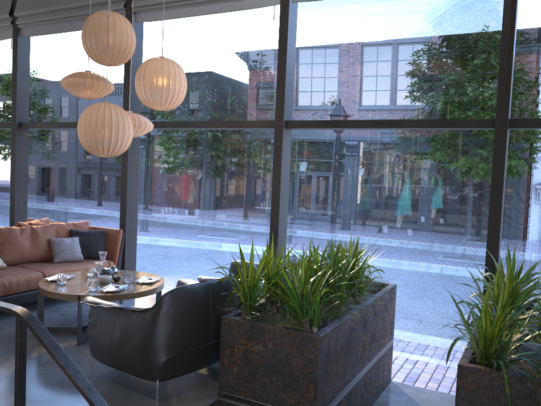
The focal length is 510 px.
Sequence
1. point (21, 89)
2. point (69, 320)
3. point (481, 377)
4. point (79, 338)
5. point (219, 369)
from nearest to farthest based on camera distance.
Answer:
point (481, 377) → point (219, 369) → point (79, 338) → point (69, 320) → point (21, 89)

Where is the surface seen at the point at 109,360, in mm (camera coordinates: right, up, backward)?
(-1054, -1027, -3322)

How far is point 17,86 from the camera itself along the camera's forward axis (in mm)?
7014

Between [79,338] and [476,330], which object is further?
[79,338]

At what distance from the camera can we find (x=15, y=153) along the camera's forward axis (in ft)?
23.1

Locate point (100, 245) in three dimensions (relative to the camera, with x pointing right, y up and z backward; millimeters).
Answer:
(-1999, -496, -5967)

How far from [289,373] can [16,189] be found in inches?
219

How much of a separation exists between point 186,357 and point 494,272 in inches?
103

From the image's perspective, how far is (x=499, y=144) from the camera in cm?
417

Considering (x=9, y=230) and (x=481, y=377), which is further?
(x=9, y=230)

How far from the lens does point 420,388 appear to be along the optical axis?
14.8 ft

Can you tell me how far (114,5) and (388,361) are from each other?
16.5 feet

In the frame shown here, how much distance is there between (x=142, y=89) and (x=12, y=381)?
8.25 feet

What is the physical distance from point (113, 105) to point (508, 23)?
3.36 meters

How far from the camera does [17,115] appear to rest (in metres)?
7.04

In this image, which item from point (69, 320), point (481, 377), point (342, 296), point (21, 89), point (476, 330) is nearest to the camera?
point (481, 377)

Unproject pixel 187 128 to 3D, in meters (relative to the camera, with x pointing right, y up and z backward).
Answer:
(-0.95, 0.85, -5.79)

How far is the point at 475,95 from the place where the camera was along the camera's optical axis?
4.42 m

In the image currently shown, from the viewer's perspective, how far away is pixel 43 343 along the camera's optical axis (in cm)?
209

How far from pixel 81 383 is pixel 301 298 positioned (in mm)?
1490

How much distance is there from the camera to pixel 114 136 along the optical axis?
14.1 feet

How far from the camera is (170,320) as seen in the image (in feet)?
10.5

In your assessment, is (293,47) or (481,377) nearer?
(481,377)
